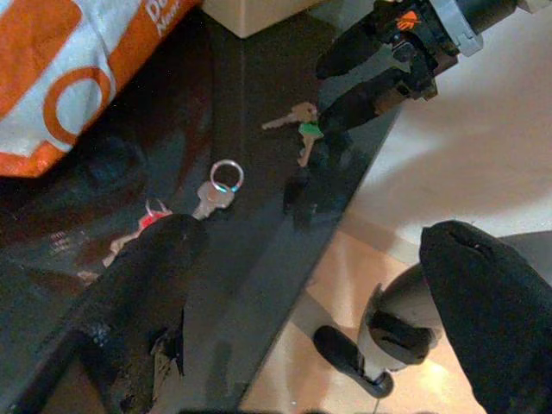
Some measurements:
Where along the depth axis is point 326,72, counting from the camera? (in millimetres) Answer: 272
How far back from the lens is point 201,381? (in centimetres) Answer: 19.9
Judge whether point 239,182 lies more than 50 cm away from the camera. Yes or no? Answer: no
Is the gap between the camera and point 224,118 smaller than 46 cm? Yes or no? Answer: yes
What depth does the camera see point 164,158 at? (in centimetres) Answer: 26.3
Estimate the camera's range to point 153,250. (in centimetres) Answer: 7.4
